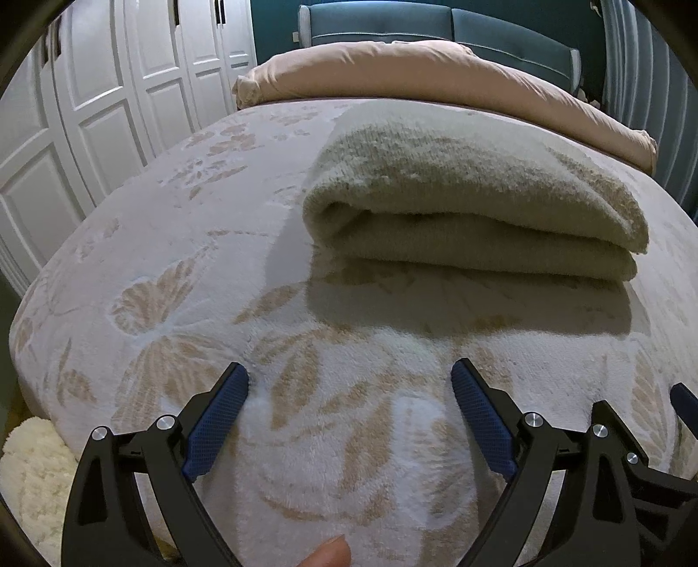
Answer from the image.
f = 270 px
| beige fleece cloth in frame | true |
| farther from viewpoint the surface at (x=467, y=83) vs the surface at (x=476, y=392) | the surface at (x=467, y=83) |
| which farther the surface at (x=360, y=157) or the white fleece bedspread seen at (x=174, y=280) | the white fleece bedspread seen at (x=174, y=280) |
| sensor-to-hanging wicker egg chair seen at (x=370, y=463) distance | not in this picture |
